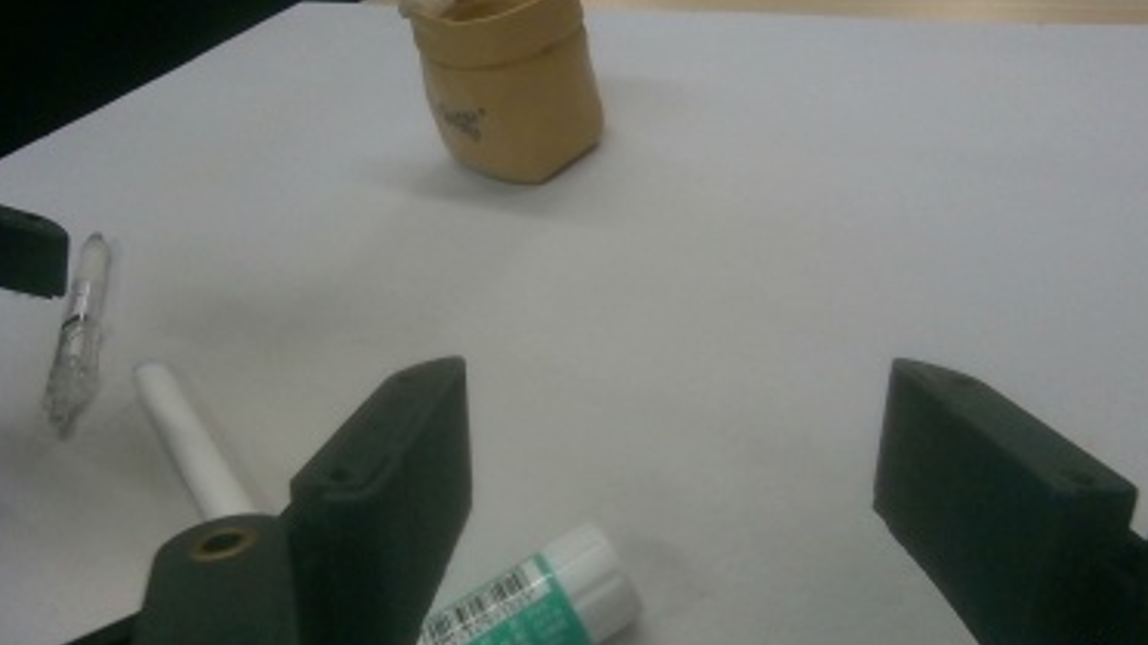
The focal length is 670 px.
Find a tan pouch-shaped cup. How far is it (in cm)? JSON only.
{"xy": [501, 47], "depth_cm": 27.1}
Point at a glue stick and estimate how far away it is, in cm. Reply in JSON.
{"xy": [544, 612], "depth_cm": 14.4}
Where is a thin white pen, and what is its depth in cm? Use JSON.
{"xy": [211, 482], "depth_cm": 20.7}
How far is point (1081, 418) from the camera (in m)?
0.182
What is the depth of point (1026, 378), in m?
0.195
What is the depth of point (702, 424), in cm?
20.3
